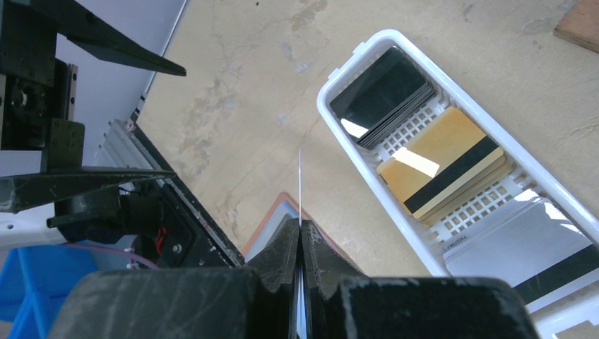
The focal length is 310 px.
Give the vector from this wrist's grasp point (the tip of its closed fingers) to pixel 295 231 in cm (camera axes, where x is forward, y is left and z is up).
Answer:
(-3.0, 0.2, 0.4)

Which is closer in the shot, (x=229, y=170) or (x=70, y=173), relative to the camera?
(x=70, y=173)

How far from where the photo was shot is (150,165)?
1.839 ft

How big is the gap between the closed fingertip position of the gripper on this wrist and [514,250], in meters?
0.169

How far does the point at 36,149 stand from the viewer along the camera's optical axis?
0.219 meters

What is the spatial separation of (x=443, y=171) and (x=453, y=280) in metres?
0.242

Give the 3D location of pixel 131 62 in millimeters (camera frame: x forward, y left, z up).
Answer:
(257, 147, 94)

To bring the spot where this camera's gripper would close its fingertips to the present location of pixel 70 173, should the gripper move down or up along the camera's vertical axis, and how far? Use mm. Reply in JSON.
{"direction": "up", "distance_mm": 26}

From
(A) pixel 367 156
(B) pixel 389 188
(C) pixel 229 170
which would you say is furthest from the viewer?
(C) pixel 229 170

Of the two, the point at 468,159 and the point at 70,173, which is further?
the point at 468,159

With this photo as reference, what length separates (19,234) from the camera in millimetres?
356

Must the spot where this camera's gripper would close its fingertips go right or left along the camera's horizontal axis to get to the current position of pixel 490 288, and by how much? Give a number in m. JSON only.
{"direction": "right", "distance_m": 0.022}

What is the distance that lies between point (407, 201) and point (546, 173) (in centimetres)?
9.9

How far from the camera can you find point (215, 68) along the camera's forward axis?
1.616ft

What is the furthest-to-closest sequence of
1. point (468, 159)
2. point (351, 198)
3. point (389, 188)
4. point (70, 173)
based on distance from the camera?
point (351, 198) > point (389, 188) > point (468, 159) > point (70, 173)

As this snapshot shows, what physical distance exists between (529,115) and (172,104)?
0.523 metres

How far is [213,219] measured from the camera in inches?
17.72

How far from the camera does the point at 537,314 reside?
0.208 meters

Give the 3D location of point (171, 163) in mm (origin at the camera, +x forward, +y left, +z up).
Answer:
(529, 232, 18)

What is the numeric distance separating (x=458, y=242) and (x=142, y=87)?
675 millimetres

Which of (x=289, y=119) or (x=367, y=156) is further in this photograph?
(x=289, y=119)

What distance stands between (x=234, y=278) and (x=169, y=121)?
1.896 ft

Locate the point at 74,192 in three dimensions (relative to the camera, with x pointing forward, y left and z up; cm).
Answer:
(21.8, 16.6, -1.3)

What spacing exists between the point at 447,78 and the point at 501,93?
0.184 feet

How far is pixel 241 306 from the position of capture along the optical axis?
3.1 cm

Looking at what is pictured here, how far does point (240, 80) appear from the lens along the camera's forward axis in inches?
17.92

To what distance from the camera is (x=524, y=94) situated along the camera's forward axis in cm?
25.5
